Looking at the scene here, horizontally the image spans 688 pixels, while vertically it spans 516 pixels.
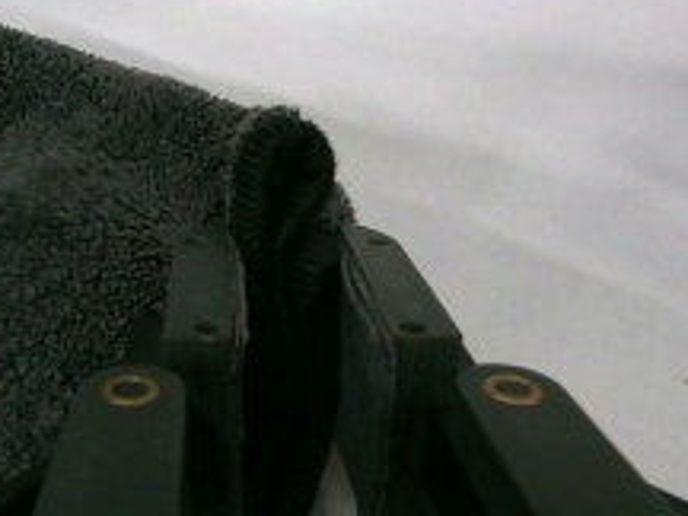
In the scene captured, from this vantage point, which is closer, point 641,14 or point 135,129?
point 135,129

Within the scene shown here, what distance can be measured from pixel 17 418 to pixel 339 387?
0.05m

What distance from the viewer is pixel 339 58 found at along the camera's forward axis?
0.15 metres

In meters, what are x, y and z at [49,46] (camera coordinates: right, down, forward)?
(-0.059, -0.043, 0.131)

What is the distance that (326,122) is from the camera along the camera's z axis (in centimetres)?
14.3

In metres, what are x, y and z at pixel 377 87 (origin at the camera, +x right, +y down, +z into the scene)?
(0.006, -0.035, 0.144)

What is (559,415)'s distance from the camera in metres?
0.07

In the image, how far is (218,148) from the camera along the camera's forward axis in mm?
104

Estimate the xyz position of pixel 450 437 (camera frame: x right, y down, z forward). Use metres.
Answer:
(0.010, 0.018, 0.072)

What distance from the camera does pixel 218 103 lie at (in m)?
0.11

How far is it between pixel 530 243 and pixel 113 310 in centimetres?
7.0

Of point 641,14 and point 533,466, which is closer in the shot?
point 533,466

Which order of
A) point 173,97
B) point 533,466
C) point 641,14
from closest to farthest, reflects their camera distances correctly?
point 533,466 → point 173,97 → point 641,14

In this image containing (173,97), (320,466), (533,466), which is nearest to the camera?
(533,466)

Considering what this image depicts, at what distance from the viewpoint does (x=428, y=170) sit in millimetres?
134

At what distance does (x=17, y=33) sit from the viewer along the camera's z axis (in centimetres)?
13.4

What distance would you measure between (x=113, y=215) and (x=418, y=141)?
0.06 m

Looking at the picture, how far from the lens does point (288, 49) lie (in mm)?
153

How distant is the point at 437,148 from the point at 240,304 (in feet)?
0.23

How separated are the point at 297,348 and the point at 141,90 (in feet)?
0.19

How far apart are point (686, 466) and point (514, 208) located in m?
0.05

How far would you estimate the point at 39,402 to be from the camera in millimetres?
94
